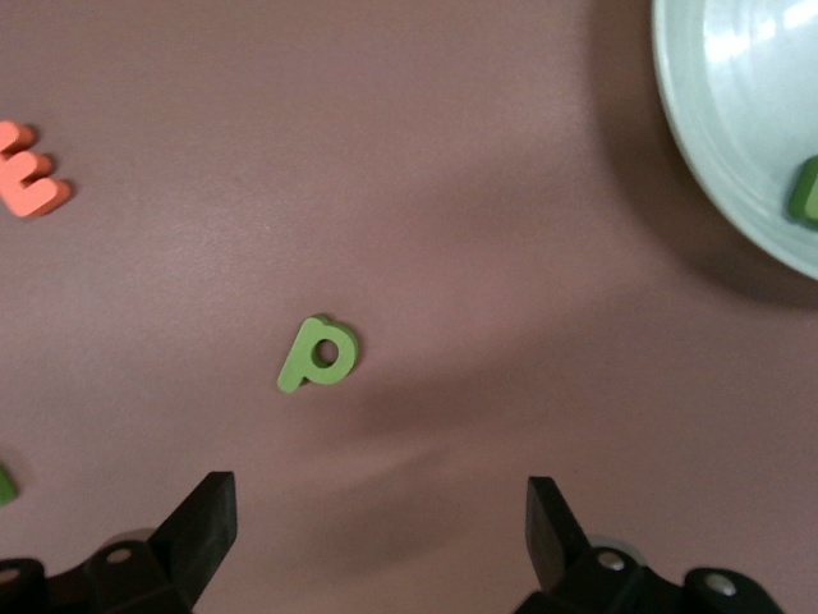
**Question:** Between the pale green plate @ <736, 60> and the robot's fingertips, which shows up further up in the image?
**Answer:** the pale green plate @ <736, 60>

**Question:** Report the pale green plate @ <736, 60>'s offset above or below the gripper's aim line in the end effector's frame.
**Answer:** up: 150 mm

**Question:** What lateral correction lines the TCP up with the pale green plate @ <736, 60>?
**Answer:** right: 125 mm

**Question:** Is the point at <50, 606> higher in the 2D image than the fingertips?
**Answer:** no

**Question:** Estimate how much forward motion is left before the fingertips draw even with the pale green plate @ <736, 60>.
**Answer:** about 23 mm

